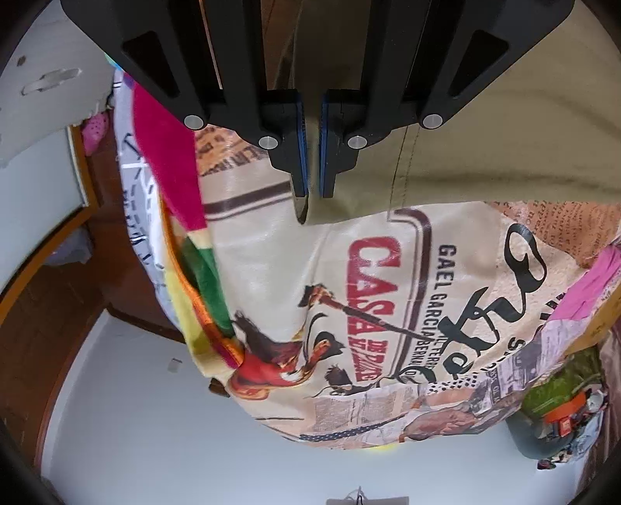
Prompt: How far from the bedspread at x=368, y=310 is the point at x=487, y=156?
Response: About 0.145 m.

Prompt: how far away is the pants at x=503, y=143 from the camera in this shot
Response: 0.106 m from the camera.

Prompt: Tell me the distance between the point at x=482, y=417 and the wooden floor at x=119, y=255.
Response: Just about 1.723 m.

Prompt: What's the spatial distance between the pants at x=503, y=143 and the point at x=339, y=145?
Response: Around 0.116 m.

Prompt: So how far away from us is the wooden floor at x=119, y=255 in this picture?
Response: 1.037 m.

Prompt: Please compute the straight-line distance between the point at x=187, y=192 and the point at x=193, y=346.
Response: The distance is about 0.183 m.

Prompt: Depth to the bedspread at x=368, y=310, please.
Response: About 0.188 m from the camera.

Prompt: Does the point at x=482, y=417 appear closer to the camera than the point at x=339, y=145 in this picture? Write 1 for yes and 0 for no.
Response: 0

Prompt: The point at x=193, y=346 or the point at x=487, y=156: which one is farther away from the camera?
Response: That would be the point at x=193, y=346.

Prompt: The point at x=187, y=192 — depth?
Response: 0.153 m from the camera.

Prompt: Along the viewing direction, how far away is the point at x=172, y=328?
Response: It's 1.388 m away.

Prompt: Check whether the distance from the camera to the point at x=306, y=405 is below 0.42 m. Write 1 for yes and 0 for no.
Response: 1

